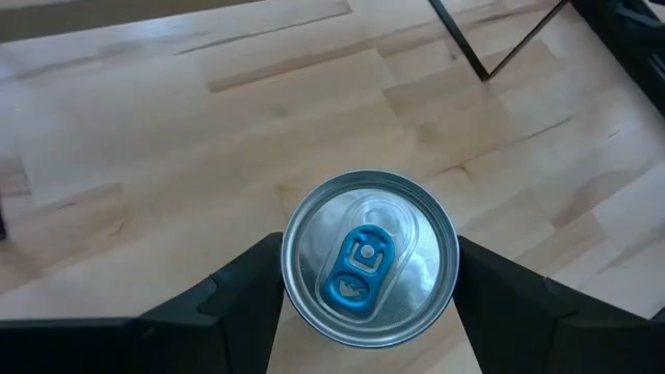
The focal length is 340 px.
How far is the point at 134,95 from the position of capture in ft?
0.82

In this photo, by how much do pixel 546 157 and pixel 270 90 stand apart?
0.26 meters

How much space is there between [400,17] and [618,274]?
308mm

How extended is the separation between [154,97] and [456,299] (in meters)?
0.25

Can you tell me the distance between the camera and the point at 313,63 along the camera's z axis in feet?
0.96

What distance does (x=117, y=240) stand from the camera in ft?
0.70

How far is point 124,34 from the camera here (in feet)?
0.86

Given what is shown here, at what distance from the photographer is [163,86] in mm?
256

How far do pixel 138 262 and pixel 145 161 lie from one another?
0.07m

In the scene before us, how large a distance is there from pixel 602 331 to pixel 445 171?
241 millimetres

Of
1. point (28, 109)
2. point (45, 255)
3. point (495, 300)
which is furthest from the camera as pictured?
point (28, 109)

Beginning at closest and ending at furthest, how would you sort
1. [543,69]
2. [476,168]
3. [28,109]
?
[28,109], [476,168], [543,69]

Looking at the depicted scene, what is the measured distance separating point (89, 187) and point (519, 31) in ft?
1.41

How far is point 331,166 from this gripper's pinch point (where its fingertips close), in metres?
0.16

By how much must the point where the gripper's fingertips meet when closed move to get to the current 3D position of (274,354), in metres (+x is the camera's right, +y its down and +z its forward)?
(-0.048, 0.084, 0.101)

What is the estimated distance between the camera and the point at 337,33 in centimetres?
31.0

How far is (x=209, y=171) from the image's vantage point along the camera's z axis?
0.792ft

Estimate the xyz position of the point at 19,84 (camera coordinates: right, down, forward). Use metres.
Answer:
(-0.222, -0.074, 0.233)

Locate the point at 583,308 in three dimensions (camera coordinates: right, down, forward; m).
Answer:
(0.046, 0.022, 0.061)

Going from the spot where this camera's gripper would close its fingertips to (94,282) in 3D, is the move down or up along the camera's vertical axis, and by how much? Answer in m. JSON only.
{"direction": "down", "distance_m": 0.037}

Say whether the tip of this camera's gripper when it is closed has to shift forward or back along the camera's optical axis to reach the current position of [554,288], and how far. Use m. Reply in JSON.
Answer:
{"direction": "back", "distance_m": 0.040}

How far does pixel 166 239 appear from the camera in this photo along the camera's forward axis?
0.22m

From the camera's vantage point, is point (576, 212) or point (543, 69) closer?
point (576, 212)

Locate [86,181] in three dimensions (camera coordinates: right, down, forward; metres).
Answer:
(-0.166, -0.006, 0.222)

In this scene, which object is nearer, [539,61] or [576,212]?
[576,212]

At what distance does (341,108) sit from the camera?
0.928ft
